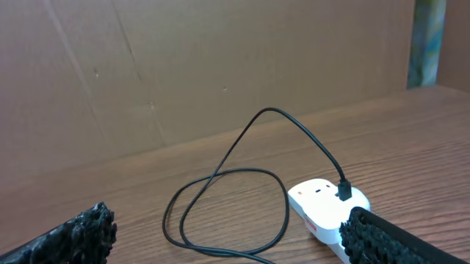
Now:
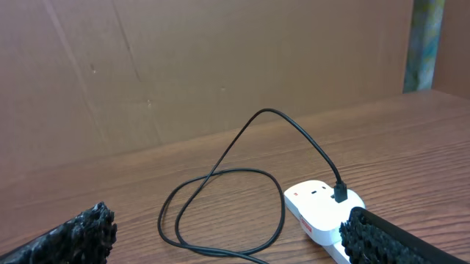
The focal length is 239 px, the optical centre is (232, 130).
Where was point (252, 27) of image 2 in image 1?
[252, 27]
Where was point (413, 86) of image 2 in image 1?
[417, 82]
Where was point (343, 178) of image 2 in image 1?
[347, 176]
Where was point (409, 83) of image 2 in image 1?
[413, 78]
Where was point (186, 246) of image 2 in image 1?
[191, 246]
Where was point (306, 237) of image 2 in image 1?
[311, 236]
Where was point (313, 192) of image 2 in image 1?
[318, 191]
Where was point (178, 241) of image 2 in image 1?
[182, 242]
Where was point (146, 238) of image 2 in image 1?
[151, 239]
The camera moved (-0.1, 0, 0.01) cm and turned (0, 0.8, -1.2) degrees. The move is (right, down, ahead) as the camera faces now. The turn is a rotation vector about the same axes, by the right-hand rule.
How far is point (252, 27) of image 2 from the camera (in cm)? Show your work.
Match in image 1: (252, 27)
Lens distortion: small
Without the rotation = (252, 27) rotated by (0, -0.8, 1.2) degrees = (251, 28)
Disparity in x = 251 − 252 = -1 px, too small to triangulate
Depth ≈ 55.1 cm
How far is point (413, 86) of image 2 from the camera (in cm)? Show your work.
Match in image 1: (417, 82)
Lens distortion: small
Without the rotation = (417, 82) rotated by (0, -0.8, 1.2) degrees = (413, 86)
Disparity in x = 413 − 413 = 0 px, too small to triangulate
Depth ≈ 63.2 cm
